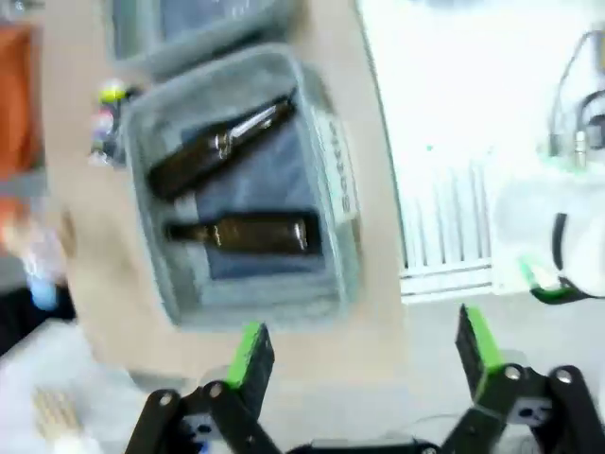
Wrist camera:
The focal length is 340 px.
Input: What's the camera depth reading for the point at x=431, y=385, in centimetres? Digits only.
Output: 79
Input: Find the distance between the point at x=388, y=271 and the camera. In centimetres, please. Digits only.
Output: 40
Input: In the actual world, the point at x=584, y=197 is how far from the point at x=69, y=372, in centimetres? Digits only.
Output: 93
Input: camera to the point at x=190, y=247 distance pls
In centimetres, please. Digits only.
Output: 44
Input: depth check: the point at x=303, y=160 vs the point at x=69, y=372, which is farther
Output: point at x=69, y=372
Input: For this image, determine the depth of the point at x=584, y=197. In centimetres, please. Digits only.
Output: 35
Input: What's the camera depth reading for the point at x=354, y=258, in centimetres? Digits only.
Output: 38
